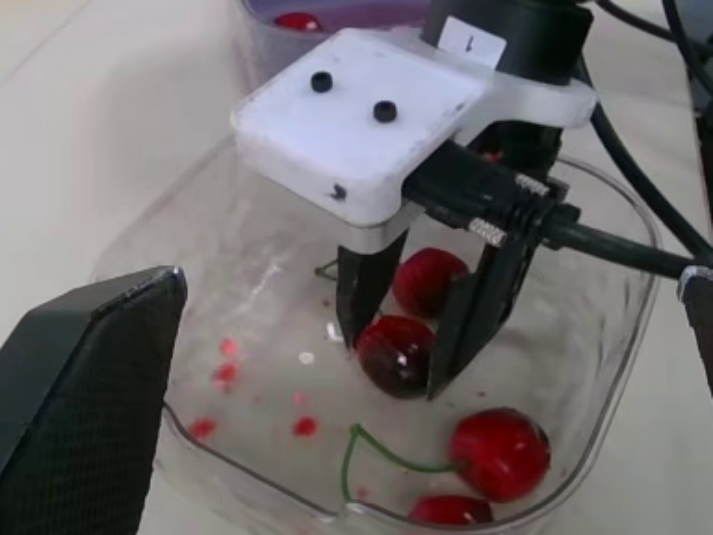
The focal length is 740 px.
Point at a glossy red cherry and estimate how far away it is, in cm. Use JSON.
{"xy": [396, 346], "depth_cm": 26.0}
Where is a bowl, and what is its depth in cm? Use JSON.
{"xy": [268, 392], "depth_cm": 27.4}
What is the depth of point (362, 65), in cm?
18.4
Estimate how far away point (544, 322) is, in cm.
30.2
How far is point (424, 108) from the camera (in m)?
0.175
